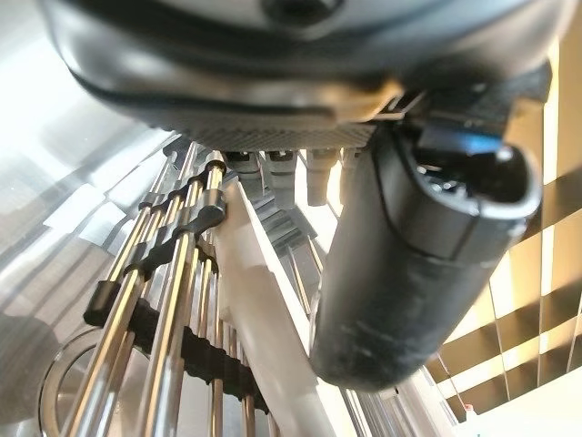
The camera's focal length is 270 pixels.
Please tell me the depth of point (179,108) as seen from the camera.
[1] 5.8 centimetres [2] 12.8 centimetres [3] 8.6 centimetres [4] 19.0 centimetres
1
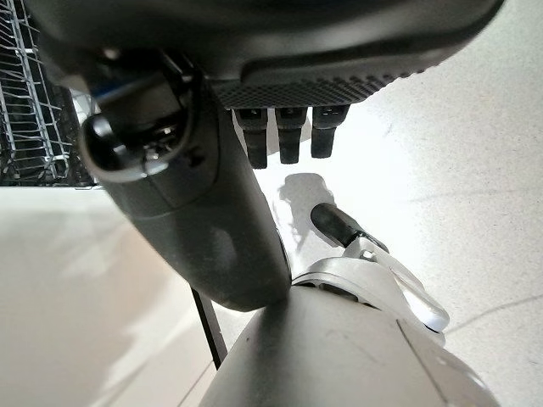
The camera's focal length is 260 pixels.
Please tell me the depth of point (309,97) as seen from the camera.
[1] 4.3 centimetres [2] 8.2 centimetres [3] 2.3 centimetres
2
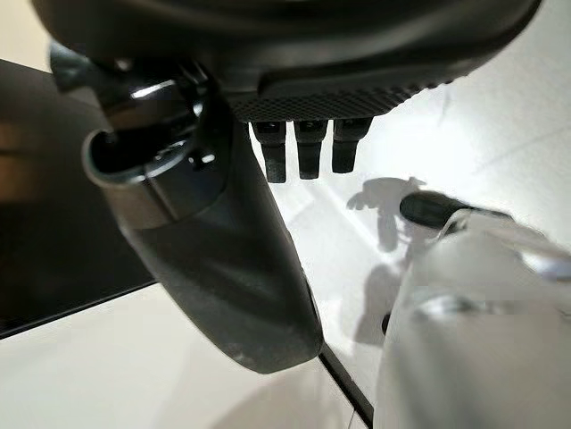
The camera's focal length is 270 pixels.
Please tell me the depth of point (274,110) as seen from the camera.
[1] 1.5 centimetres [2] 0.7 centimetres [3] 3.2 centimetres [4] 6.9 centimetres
4
